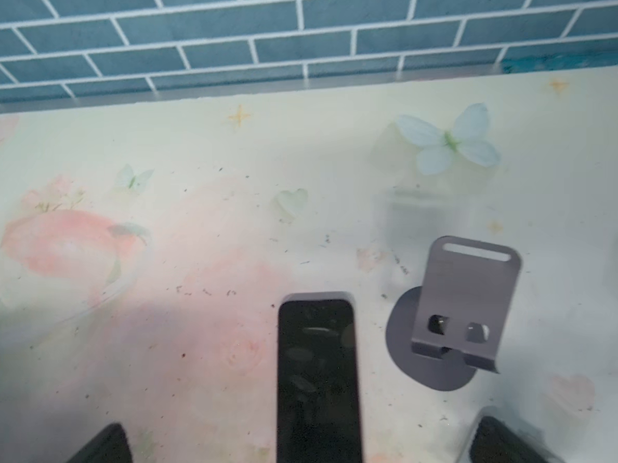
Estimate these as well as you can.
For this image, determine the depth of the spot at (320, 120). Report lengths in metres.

It's about 0.436 metres away.

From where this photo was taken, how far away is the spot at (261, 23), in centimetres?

It's about 41.5 centimetres away.

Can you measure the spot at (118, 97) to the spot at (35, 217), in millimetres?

It comes to 193 millimetres.

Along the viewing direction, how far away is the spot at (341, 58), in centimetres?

Its depth is about 45.7 centimetres.

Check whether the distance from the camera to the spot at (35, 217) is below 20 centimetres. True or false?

false

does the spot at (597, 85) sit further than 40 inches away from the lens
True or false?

false

